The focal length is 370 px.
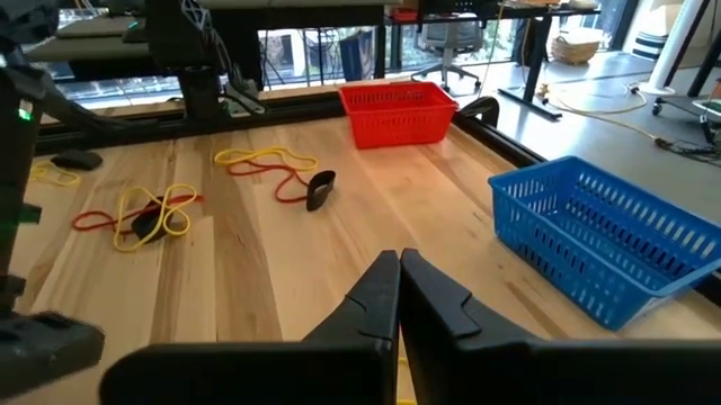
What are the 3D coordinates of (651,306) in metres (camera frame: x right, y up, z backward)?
(0.192, -0.070, -0.245)

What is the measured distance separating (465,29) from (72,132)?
3.13m

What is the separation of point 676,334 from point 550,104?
10.896ft

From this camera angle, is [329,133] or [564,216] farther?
[329,133]

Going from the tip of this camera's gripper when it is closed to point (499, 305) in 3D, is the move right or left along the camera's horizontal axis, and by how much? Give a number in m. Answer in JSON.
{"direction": "right", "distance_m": 0.090}

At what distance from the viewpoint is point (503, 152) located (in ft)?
1.58

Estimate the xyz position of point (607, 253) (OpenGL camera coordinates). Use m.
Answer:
(0.215, -0.045, -0.325)

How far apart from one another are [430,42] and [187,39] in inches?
119.42

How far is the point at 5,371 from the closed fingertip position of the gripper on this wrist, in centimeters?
16.2

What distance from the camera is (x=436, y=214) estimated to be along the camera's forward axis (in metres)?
0.38

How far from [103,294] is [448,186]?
1.133 ft

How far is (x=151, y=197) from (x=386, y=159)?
0.916ft

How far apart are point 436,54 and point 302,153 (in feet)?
10.31

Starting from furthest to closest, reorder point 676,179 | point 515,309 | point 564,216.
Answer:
point 676,179 > point 564,216 > point 515,309

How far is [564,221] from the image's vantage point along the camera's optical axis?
1.197 feet

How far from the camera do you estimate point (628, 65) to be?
4.00 metres

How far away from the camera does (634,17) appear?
415.9 centimetres

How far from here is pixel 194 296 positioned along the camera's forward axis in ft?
0.94

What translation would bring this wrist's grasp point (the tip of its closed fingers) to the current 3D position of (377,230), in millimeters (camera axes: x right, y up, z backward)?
(0, -7, -246)

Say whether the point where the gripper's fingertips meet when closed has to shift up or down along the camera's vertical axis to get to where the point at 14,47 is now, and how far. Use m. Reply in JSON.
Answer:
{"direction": "up", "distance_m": 0.101}

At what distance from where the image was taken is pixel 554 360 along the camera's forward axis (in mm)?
34

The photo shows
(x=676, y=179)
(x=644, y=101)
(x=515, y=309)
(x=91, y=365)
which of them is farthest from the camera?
(x=644, y=101)

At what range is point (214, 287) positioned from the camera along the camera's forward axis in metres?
0.29

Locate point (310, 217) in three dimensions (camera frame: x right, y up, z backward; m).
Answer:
(-0.058, -0.014, -0.373)

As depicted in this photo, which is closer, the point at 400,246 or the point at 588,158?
the point at 400,246

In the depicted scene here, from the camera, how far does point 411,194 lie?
410 millimetres
